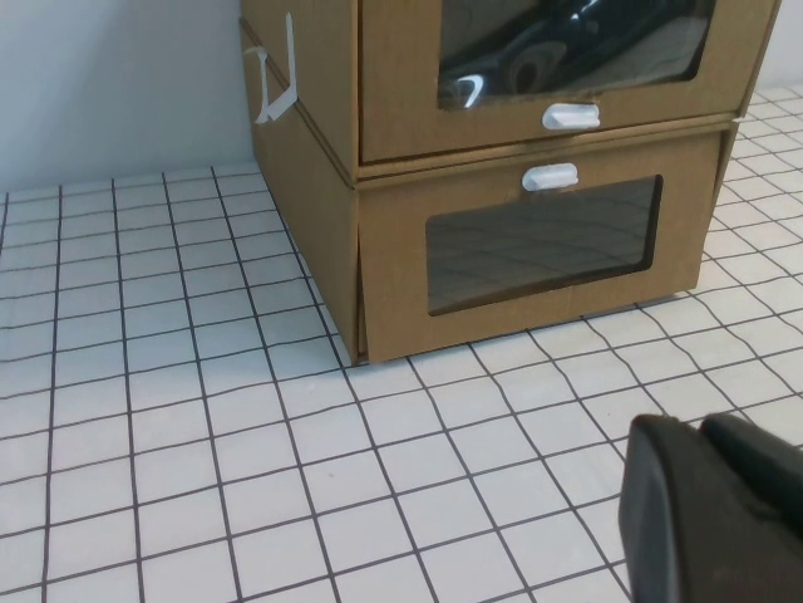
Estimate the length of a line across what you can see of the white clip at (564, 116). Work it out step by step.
Actual size: about 3.6 cm
Edge pixels: (543, 116), (599, 116)
Size in the image = 599 - 543 = 56 px
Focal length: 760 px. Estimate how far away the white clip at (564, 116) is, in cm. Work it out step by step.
Depth = focal length * actual size / size in the image = 760 * 3.6 / 56 = 48.9 cm
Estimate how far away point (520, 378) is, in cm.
52.0
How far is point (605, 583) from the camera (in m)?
0.40
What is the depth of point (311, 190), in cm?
55.0
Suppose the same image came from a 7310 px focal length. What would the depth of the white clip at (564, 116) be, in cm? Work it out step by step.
Depth = focal length * actual size / size in the image = 7310 * 3.6 / 56 = 469.9 cm
